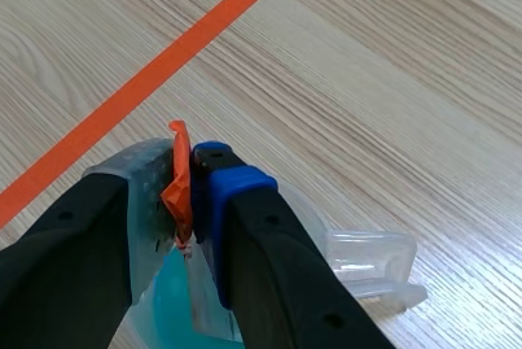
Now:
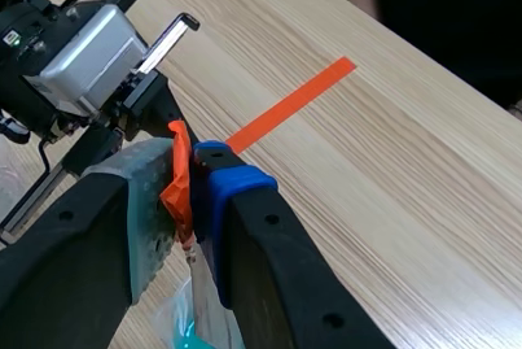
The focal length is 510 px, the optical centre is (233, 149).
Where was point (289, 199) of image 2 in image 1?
[276, 93]
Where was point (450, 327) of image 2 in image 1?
[508, 234]
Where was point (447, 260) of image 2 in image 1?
[494, 148]
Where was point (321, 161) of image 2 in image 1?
[315, 41]
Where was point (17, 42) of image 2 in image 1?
out of view
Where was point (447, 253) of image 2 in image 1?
[493, 139]
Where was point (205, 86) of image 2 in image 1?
out of view
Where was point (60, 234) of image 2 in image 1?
on the gripper
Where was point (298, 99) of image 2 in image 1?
out of view
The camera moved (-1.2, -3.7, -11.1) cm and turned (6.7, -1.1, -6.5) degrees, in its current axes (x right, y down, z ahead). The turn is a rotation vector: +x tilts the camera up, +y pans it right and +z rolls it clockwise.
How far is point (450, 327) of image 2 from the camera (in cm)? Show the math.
Same point in image 1: (508, 234)
Lens distortion: small
Corrected for the turn = (508, 234) rotated by (-6.7, 1.1, 6.5) degrees = (514, 331)
Disparity in x = 514 - 450 = 64 px
Pixels from centre = 514 - 233 = 281 px
Depth = (focal length × move right - pixels from centre × move ahead) / disparity = (510 × (-1.2) - 281 × (-11.1)) / 64 = (-612 - (-3119.1)) / 64 = 2507.1 / 64 = 39.2 cm
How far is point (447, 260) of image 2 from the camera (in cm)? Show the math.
Same point in image 1: (494, 148)
Lens distortion: small
Corrected for the turn = (494, 148) rotated by (-6.7, 1.1, 6.5) degrees = (504, 239)
Disparity in x = 504 - 447 = 57 px
Pixels from centre = 504 - 233 = 271 px
Depth = (focal length × move right - pixels from centre × move ahead) / disparity = (510 × (-1.2) - 271 × (-11.1)) / 57 = (-612 - (-3008.1)) / 57 = 2396.1 / 57 = 42.0 cm
